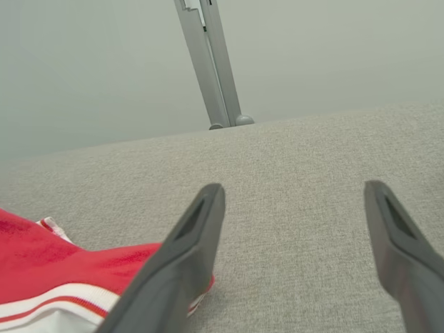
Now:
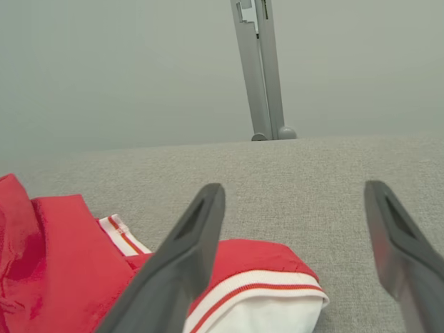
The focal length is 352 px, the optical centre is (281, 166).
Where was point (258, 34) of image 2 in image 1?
[203, 22]
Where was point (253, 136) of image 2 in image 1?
[210, 126]
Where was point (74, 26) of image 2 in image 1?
[7, 25]
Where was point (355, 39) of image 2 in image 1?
[303, 20]
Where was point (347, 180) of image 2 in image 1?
[294, 160]
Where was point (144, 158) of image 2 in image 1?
[87, 157]
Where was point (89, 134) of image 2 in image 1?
[37, 140]
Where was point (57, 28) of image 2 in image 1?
out of view
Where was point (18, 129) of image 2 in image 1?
out of view
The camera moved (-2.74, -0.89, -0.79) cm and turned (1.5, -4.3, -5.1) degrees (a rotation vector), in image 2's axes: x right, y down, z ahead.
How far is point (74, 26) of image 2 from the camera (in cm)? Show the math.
Match in image 1: (7, 25)
Lens distortion: too large to triangulate
Depth ≈ 70.0 cm
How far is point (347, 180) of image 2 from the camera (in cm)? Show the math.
Match in image 1: (294, 160)
Lens distortion: small
Without the rotation = (294, 160) rotated by (-1.5, 4.3, 5.1) degrees = (321, 172)
Disparity in x = 321 - 347 = -26 px
Pixels from centre = 321 - 281 = 40 px
Depth = (focal length · move right - pixels from centre · move ahead) / disparity = (352 · (-2.74) - 40 · (-0.79)) / (-26) = (-964.48 - (-31.6)) / (-26) = -932.88 / (-26) = 35.9 cm
